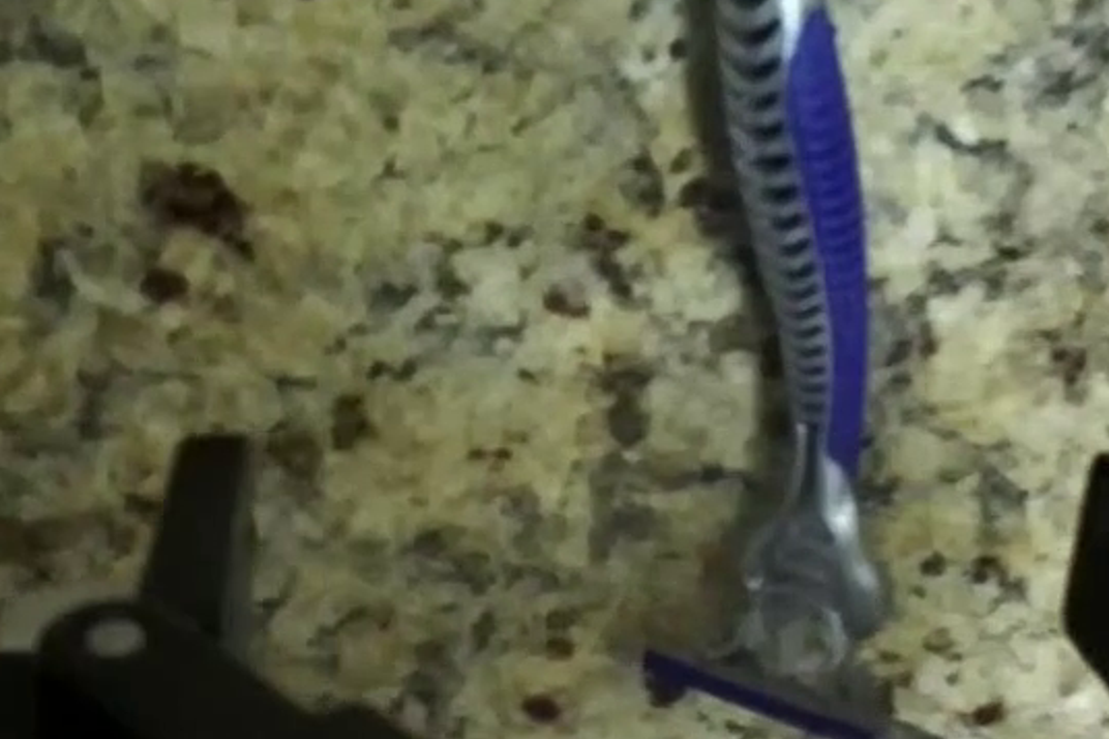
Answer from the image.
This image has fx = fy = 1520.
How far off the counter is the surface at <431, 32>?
0 millimetres

